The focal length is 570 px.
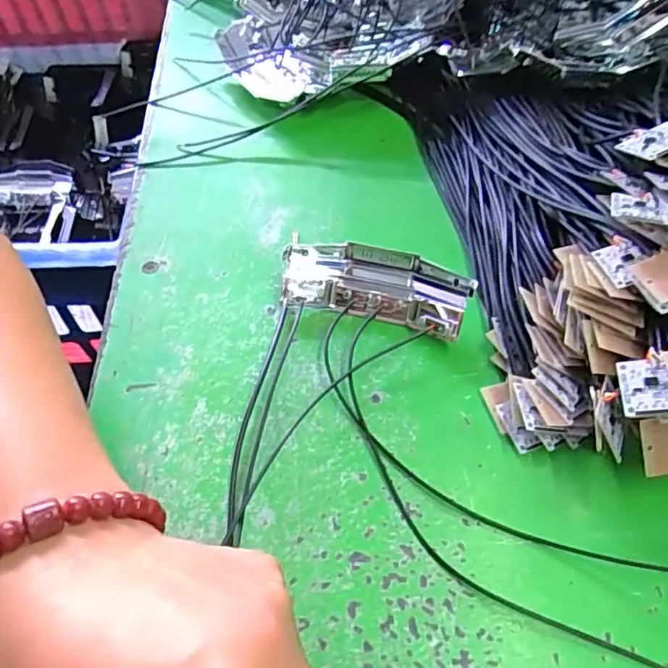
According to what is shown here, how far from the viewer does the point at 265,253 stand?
334mm

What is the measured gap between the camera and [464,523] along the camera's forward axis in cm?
24.8

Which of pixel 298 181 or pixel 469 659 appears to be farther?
pixel 298 181

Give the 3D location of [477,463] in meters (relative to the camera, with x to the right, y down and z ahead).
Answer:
(0.066, 0.060, 0.264)

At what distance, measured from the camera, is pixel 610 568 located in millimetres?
238

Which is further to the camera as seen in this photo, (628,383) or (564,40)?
(564,40)

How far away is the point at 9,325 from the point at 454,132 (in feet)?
0.96

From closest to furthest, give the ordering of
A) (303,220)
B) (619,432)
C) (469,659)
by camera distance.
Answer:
1. (469,659)
2. (619,432)
3. (303,220)

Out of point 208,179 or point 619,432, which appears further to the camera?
point 208,179

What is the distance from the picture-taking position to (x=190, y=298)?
318 mm

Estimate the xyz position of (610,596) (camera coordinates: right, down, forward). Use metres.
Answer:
(0.113, 0.107, 0.233)

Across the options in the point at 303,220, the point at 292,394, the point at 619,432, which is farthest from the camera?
the point at 303,220

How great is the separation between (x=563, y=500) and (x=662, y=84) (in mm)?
258

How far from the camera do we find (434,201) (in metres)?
0.36

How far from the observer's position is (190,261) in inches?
13.08

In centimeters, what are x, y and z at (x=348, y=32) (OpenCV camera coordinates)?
(1.1, -23.4, 44.3)

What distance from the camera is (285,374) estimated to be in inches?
11.39

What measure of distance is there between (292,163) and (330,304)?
0.413 feet

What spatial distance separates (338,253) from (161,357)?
0.11m

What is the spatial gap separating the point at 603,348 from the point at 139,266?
24.8 centimetres

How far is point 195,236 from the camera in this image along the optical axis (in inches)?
13.59

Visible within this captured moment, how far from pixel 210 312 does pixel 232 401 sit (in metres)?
0.06

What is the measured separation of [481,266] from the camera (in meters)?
0.33
